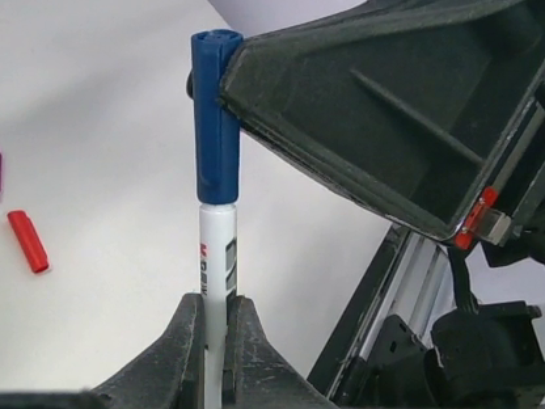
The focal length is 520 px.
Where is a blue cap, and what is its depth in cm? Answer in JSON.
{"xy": [215, 125], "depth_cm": 12.4}
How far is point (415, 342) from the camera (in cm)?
53.3
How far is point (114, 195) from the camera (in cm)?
39.5
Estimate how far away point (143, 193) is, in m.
0.415
